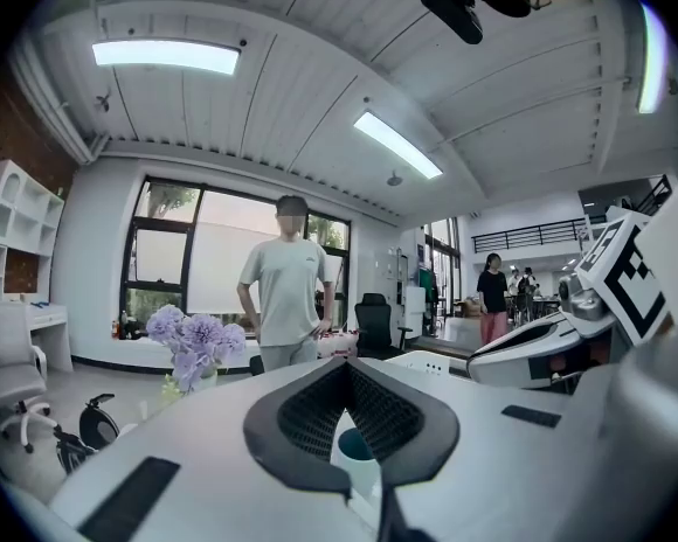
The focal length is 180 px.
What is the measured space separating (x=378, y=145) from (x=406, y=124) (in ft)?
1.45

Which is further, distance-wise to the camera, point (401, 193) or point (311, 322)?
point (401, 193)

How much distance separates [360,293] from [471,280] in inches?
186.01

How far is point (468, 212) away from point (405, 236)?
1583mm

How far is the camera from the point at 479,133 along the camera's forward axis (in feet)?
4.46

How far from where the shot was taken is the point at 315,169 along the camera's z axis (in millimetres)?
2400

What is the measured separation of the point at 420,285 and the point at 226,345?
3808mm

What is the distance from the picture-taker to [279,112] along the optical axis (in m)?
1.42

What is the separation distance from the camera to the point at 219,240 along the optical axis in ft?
7.40

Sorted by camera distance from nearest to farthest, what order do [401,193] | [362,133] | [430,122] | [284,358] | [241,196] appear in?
1. [284,358]
2. [430,122]
3. [362,133]
4. [241,196]
5. [401,193]

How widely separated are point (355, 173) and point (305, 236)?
1323mm

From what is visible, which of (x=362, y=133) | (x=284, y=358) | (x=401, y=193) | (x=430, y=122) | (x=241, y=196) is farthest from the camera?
(x=401, y=193)

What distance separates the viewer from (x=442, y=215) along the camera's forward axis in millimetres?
3080

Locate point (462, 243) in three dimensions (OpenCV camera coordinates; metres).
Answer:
(4.453, -1.004, 5.573)

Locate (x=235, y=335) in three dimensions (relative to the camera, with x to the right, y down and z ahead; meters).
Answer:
(-0.174, 0.109, 0.263)

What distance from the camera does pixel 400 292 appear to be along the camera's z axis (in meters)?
3.11

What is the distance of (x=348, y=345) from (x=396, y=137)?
9.362 feet

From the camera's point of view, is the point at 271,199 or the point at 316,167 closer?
the point at 316,167

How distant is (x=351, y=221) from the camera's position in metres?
3.44

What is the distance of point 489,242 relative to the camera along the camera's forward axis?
4.85 metres

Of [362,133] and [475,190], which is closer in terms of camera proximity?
[362,133]

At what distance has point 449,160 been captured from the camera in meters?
1.88

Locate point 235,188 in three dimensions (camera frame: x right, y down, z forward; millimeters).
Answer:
(-1563, -1244, 2319)
